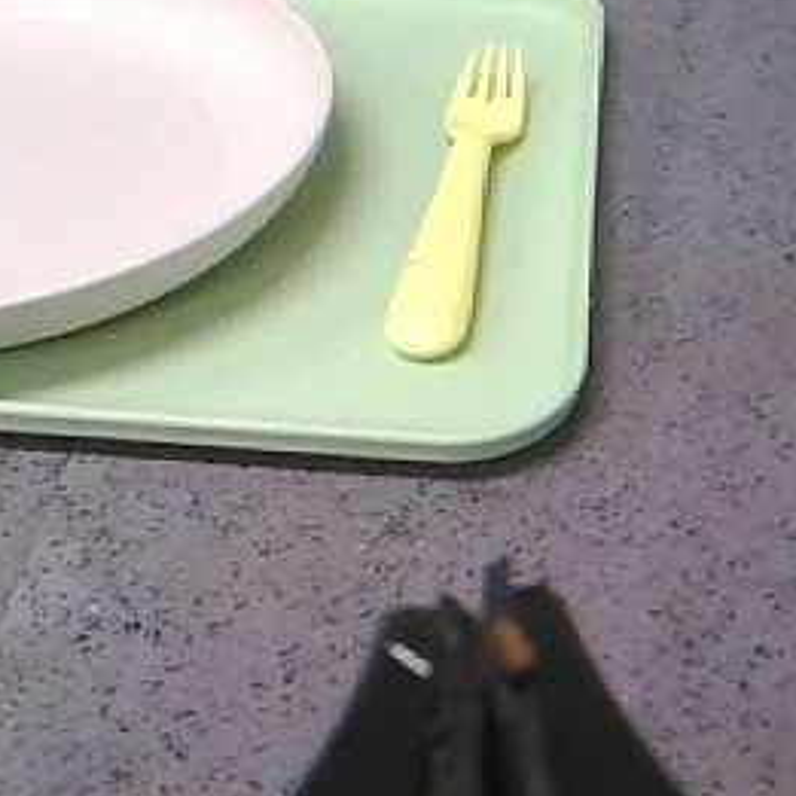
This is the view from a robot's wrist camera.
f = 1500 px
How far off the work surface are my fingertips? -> about 6.2in
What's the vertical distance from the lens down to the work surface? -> about 9.9in
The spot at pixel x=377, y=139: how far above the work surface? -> about 0.0in
